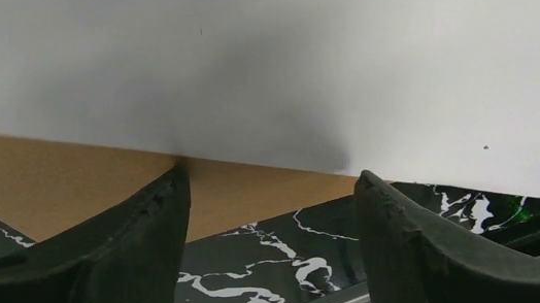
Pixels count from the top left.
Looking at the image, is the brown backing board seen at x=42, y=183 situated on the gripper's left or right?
With the gripper as reference, the brown backing board seen at x=42, y=183 sits to the left.
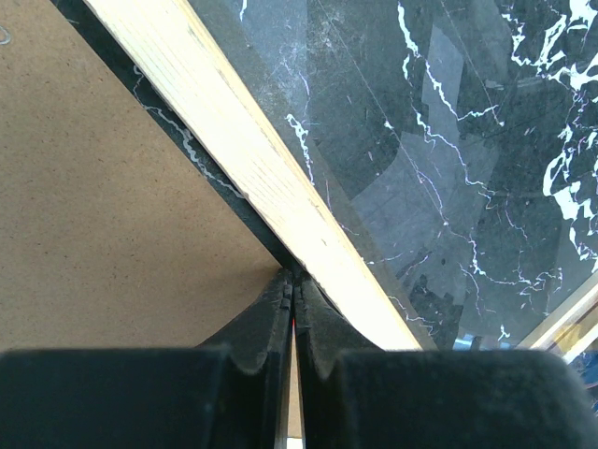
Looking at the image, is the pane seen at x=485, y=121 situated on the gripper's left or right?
With the gripper as reference, the pane seen at x=485, y=121 sits to the right.
